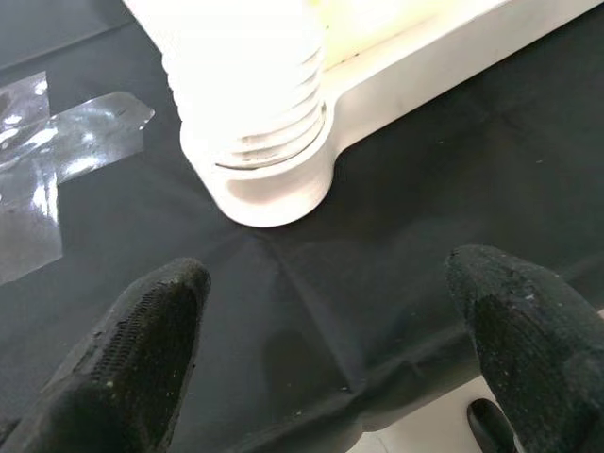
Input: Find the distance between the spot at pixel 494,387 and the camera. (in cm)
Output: Close to 7.7 cm.
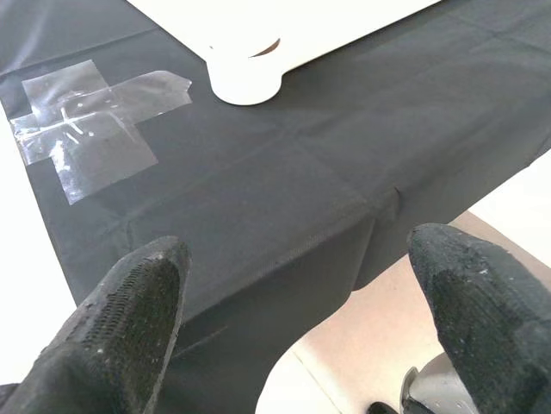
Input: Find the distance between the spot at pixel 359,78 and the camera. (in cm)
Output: Close to 31.3 cm.
